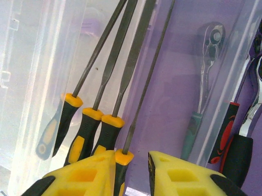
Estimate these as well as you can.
Camera distance of the case at 172,102? Round it.
7 inches.
how far away is the file at 146,81 from the camera in this shot
Round it.
7 inches.
Say the depth of the point at 149,70. Round it.
7 inches.
What distance is the point at 231,36 from the camera at? Round it.
6 inches.
